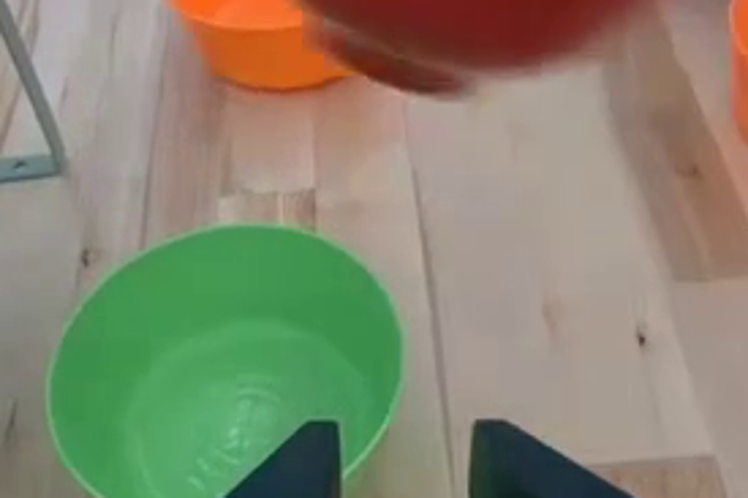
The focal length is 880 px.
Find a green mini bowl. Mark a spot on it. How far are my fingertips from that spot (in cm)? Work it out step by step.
Where the fingertips would meet: at (411, 467), depth ≈ 11.0 cm
Green mini bowl: at (224, 371), depth ≈ 33.9 cm
Ahead = object depth − fingertip depth = 33.9 − 11.0 = 22.9 cm
Right of the fingertips ≈ -5.1 cm
Down from the fingertips ≈ 0.3 cm
Total distance = √(ahead² + right² + down²) = √(22.9² + (-5.1)² + 0.3²) = 23.5 cm
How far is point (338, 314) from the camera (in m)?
0.328
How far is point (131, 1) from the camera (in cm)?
50.5
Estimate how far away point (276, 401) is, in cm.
33.0
